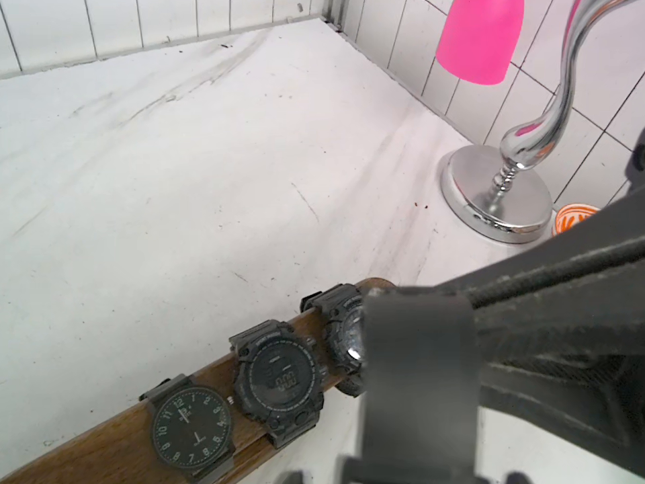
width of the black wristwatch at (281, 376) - 1.9 in
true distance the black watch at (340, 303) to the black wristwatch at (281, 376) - 2.2 in
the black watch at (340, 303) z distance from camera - 11.5 in
